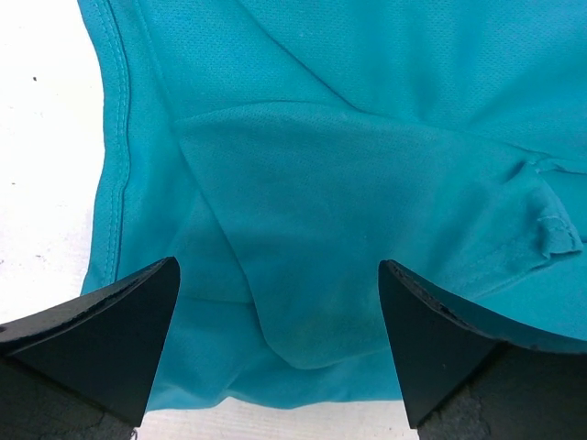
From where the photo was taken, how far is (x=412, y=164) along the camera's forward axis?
0.557ft

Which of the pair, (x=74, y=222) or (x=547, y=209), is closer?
(x=547, y=209)

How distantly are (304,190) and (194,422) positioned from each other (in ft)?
0.468

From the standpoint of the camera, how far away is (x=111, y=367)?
9.5cm

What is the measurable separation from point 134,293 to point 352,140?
0.367 feet

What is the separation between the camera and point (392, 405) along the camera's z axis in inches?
8.10

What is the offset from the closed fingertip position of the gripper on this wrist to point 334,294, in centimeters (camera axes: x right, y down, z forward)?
(2.6, 1.9, 2.6)

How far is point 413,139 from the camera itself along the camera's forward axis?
0.550ft

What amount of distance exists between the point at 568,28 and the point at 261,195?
0.160 meters

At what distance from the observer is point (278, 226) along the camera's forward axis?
174 mm

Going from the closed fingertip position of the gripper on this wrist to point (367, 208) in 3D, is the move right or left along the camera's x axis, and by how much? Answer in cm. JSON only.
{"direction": "right", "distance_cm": 4.2}

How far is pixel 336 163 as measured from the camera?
0.169 metres

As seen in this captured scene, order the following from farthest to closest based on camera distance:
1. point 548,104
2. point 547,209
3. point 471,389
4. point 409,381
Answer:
point 548,104 > point 547,209 > point 409,381 > point 471,389

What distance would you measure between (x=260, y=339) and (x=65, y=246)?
106 millimetres

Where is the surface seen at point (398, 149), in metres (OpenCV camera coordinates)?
(0.050, -0.033, 0.168)

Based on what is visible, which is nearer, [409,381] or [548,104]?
[409,381]

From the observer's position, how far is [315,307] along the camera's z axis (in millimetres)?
174

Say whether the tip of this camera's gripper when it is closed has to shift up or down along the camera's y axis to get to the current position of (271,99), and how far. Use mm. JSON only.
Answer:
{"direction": "up", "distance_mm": 71}

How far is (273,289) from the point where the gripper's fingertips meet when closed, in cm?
3.0

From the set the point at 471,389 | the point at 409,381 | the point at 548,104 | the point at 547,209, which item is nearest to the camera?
the point at 471,389

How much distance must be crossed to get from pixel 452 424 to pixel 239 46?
0.155m

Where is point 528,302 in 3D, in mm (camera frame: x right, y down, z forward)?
(132, 46, 198)

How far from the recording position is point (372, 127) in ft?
0.542

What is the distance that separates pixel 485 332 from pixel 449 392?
0.020 m

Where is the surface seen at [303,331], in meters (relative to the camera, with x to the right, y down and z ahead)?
(0.006, 0.054, 0.174)

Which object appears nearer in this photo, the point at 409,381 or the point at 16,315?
the point at 409,381

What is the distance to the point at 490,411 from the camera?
0.067 meters
